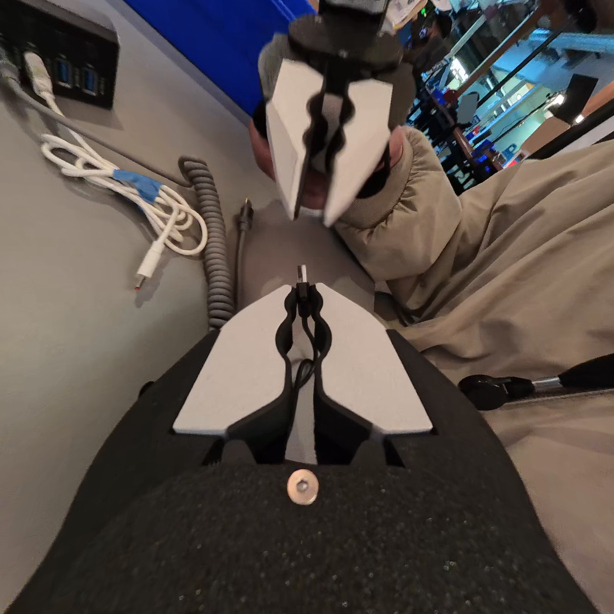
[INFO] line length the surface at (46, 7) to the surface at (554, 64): 7347 millimeters
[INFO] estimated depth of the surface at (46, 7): 143 millimeters
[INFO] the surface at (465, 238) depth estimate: 345 millimeters
